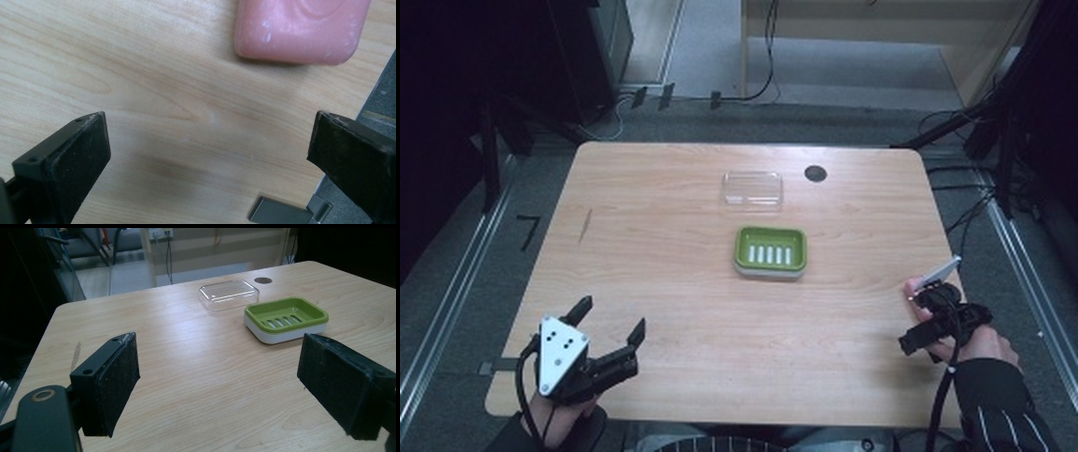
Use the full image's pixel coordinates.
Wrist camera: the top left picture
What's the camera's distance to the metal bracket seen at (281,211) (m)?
Approximately 0.142 metres.

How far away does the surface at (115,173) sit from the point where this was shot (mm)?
About 125 millimetres from the camera.

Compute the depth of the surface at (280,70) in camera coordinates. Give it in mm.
Approximately 117 millimetres.

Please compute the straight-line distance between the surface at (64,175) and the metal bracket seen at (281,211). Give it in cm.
About 13.8 centimetres apart.

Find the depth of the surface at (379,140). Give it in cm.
The camera is 6.4 centimetres from the surface at (379,140).

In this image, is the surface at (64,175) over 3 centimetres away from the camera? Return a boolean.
True

